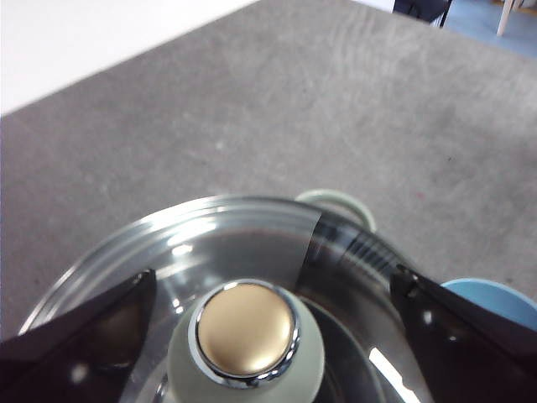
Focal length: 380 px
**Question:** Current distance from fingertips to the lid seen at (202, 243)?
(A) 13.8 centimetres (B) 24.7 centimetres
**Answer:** A

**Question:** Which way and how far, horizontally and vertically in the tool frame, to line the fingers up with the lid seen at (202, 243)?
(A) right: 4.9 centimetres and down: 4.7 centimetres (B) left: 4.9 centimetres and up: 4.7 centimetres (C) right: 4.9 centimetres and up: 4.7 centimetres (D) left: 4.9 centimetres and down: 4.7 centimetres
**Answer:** D

